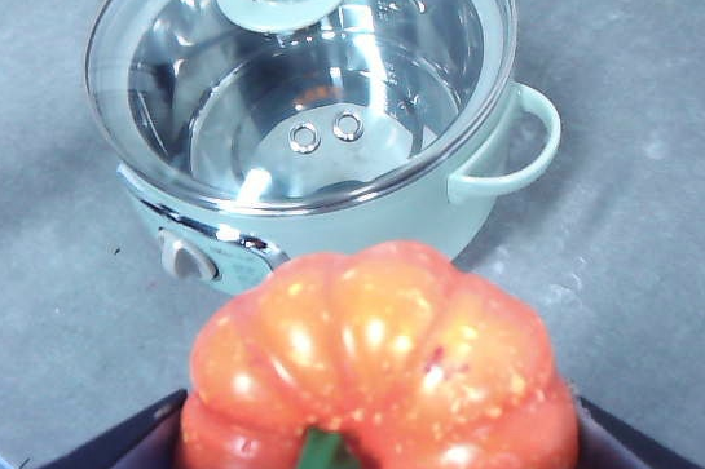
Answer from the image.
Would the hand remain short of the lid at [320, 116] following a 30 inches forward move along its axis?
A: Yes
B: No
B
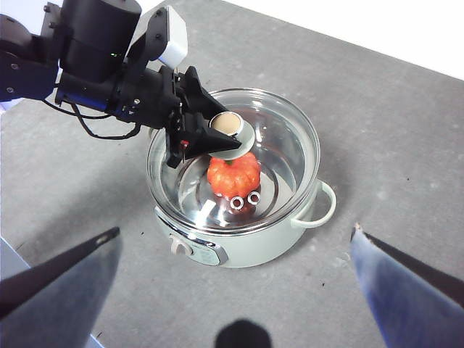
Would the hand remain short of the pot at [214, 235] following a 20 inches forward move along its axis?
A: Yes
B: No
B
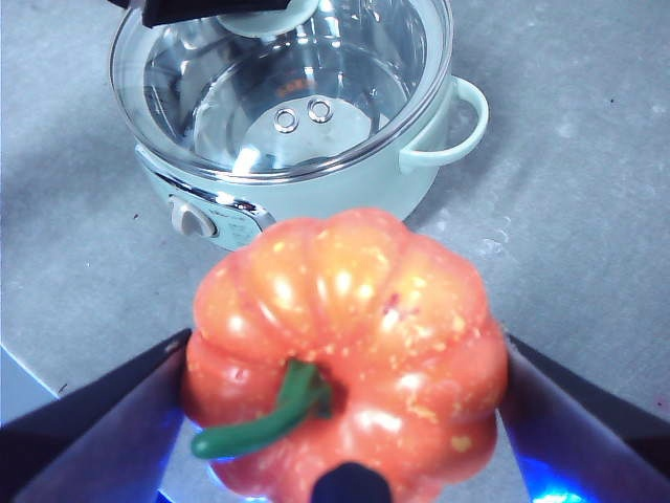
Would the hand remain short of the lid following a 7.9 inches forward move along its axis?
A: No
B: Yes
B
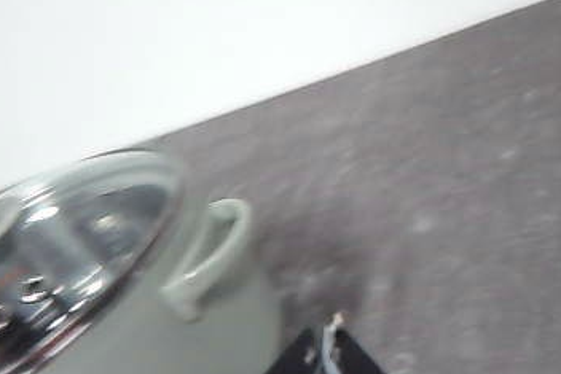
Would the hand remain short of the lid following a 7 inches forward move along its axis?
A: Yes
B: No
A
